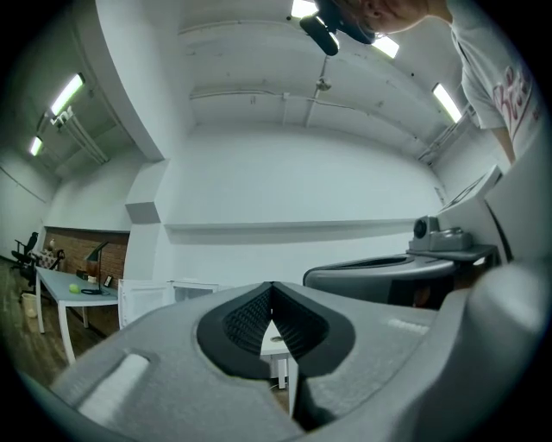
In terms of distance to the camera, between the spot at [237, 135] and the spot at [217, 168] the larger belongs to the spot at [237, 135].
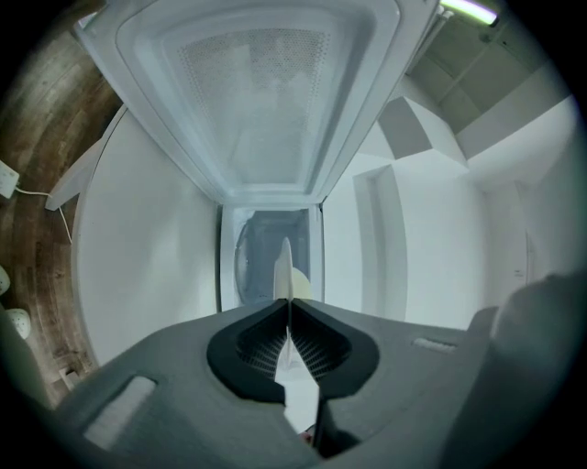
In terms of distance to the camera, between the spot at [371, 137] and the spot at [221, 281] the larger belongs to the spot at [371, 137].
